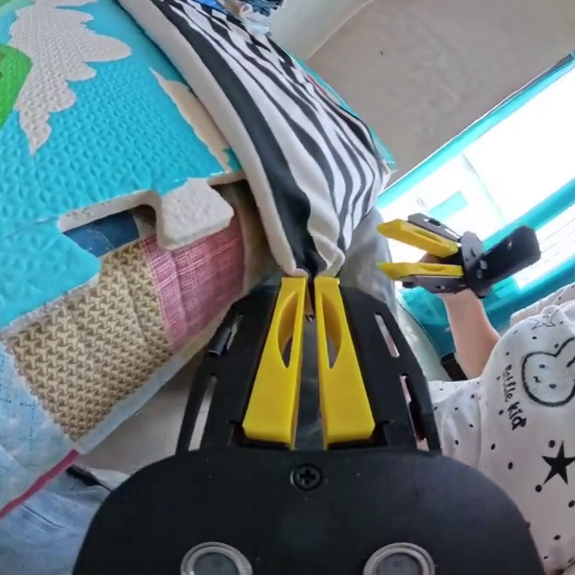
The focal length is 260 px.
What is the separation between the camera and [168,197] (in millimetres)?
127

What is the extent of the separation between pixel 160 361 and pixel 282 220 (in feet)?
0.42

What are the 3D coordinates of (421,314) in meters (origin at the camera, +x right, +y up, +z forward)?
(1.340, -0.288, 2.343)

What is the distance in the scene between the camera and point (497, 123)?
4.170ft

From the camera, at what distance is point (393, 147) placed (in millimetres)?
1671

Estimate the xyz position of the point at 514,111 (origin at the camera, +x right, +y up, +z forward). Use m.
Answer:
(1.689, 1.325, 1.138)

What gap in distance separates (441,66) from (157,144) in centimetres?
218.6

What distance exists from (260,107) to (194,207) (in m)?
0.14

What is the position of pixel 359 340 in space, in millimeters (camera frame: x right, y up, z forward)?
(25, -19, 86)

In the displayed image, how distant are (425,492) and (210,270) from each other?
176 millimetres

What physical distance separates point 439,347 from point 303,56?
9.973ft

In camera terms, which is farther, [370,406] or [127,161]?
[127,161]

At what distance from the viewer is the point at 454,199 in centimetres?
187.7

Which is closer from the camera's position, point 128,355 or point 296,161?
point 128,355

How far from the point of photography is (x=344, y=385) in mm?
73

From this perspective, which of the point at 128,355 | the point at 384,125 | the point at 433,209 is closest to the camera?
the point at 128,355

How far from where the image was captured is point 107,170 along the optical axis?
0.351 ft

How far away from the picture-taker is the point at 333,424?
0.06 m

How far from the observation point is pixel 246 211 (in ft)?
0.68

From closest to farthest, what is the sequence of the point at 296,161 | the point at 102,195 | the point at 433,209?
1. the point at 102,195
2. the point at 296,161
3. the point at 433,209

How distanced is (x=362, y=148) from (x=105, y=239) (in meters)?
0.48

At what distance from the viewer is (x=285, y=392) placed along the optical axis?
0.07 metres

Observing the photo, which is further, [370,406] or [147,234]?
[147,234]
